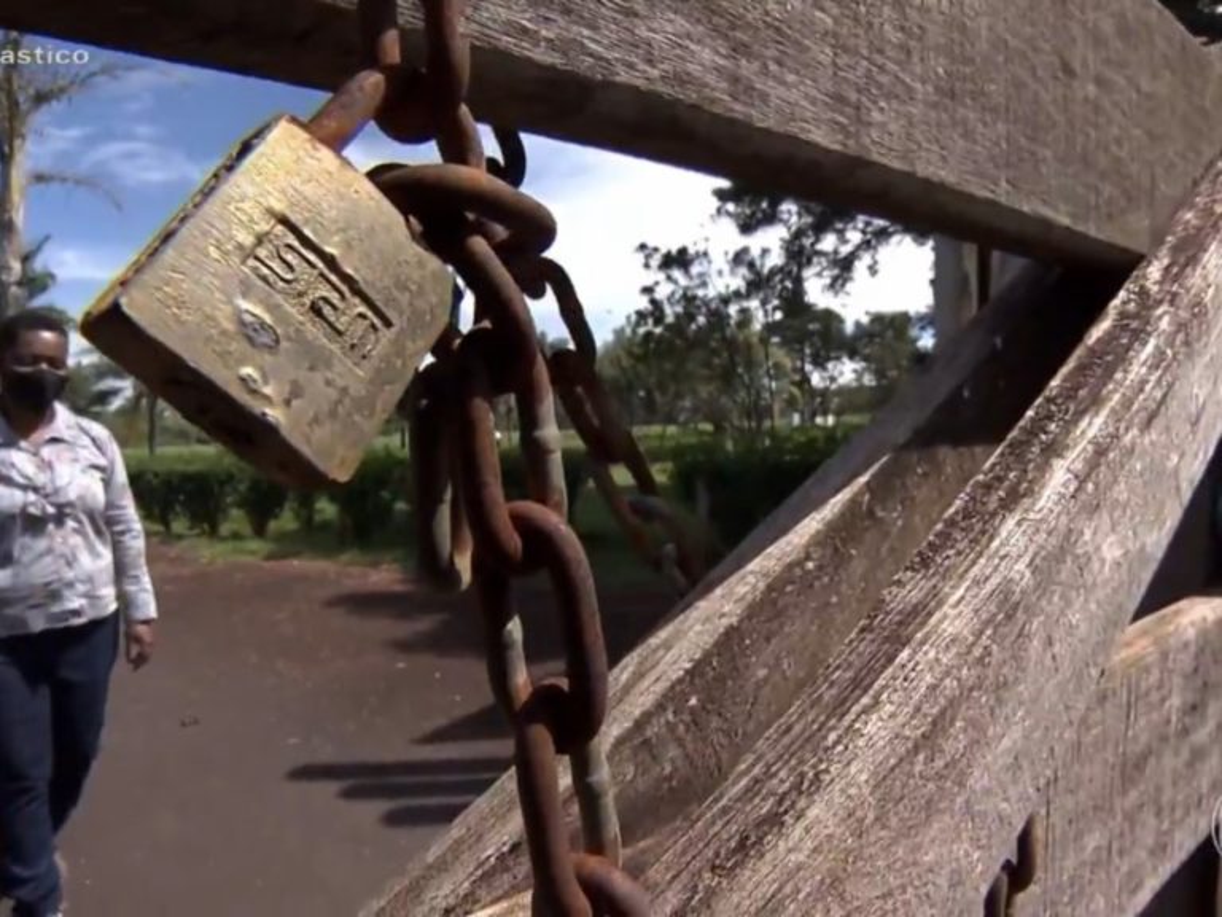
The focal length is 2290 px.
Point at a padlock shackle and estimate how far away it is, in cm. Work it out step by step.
Position in the image: (349, 110)
Edges: (319, 140), (384, 74)
Size in pixels = sqrt((384 - 319)**2 + (140 - 74)**2) = 93 px
Actual size ~ 1.5 cm
Depth = focal length * actual size / size in pixels = 2290 * 1.5 / 93 = 36.9 cm
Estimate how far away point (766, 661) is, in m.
0.457
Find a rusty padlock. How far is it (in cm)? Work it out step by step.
Position in the image: (282, 301)
Edges: (234, 451), (358, 75)
Size in pixels = sqrt((358 - 234)**2 + (451 - 75)**2) = 396 px
Actual size ~ 6.3 cm
Depth = focal length * actual size / size in pixels = 2290 * 6.3 / 396 = 36.4 cm
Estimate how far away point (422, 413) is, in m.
0.370
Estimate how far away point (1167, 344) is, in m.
0.439
